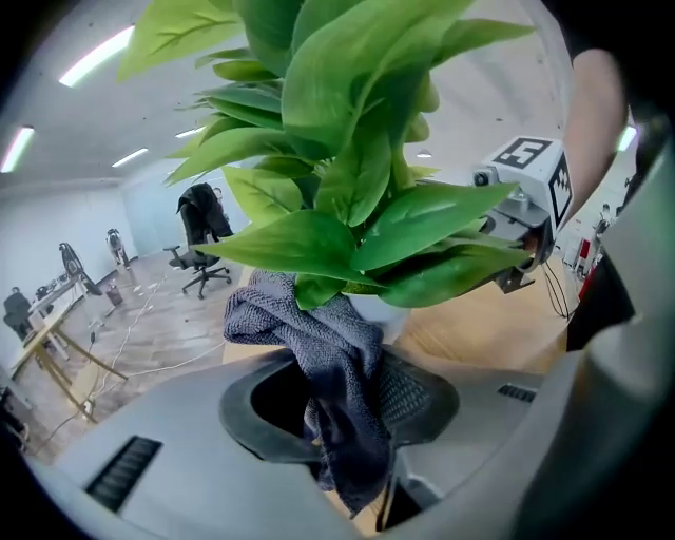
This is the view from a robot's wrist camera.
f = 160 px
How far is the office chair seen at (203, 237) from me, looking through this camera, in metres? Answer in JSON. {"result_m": 1.33}
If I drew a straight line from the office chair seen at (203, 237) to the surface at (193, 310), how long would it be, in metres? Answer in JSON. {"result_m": 0.75}
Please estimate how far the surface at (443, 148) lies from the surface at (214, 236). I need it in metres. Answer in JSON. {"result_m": 6.97}
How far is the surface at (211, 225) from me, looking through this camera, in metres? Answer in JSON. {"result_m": 1.37}
